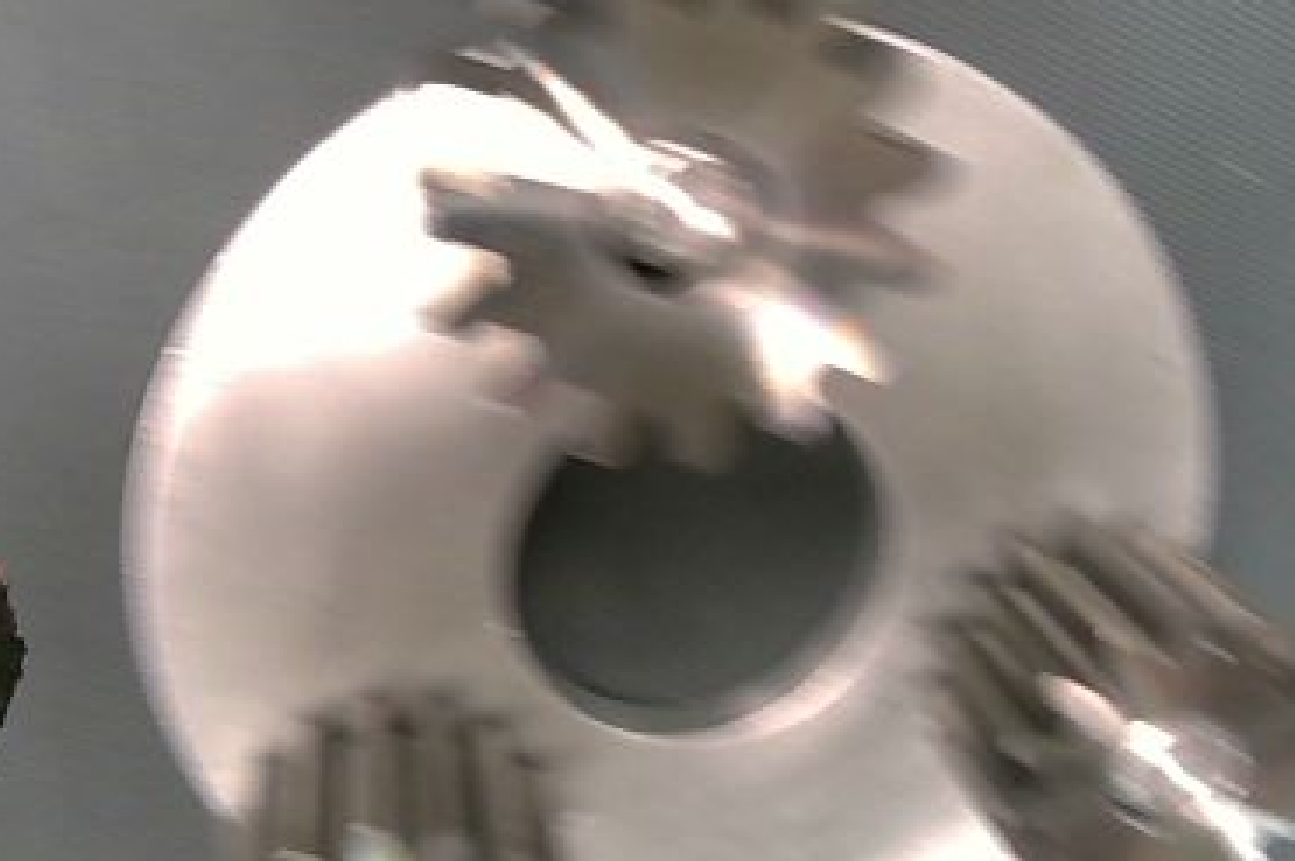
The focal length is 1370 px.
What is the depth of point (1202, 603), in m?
0.160
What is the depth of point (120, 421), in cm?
15.9
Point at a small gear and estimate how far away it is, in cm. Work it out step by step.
Pixel: (684, 285)
Opposite edges: (425, 182), (872, 213)
Span in the image = √((872 − 425)² + (213 − 182)²) = 448 px
Real span ≈ 4.1 cm
Depth = focal length × real span ÷ span in the image = 1370 × 4.1 ÷ 448 = 12.5 cm
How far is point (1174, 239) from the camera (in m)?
0.177
